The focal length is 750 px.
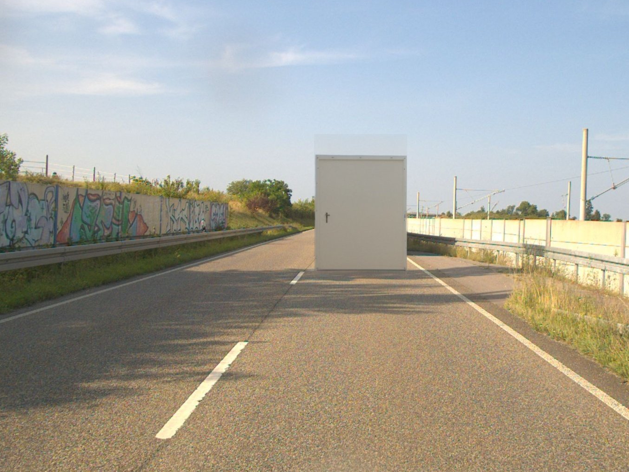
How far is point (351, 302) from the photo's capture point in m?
13.3

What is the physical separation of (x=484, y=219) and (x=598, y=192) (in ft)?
87.3

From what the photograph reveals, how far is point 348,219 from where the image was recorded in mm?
30127

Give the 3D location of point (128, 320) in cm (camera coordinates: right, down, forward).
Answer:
(-267, 115, 1103)

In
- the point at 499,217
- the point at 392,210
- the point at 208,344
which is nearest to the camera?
the point at 208,344

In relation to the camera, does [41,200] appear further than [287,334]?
Yes

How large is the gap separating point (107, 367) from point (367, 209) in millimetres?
25673

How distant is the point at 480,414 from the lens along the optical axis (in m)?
5.85

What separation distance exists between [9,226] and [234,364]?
13.1 metres

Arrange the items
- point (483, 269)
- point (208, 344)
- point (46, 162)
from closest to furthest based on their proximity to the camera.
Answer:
1. point (208, 344)
2. point (483, 269)
3. point (46, 162)

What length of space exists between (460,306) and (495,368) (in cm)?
493

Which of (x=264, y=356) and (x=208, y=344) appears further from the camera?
(x=208, y=344)

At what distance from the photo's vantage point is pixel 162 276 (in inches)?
732

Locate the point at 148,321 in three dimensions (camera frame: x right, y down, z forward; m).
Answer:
(-2.32, 1.14, 10.76)

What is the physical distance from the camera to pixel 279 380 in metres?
7.00

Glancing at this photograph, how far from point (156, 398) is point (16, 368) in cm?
197

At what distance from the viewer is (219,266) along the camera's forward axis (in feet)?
74.2

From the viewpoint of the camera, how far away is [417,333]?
9.80 metres

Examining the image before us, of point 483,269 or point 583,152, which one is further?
point 583,152

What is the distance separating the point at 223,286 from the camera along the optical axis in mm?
15992

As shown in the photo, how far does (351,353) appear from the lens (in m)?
8.43

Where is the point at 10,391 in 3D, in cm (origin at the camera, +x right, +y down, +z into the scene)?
(-256, 125, 656)

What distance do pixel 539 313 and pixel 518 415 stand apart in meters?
5.29
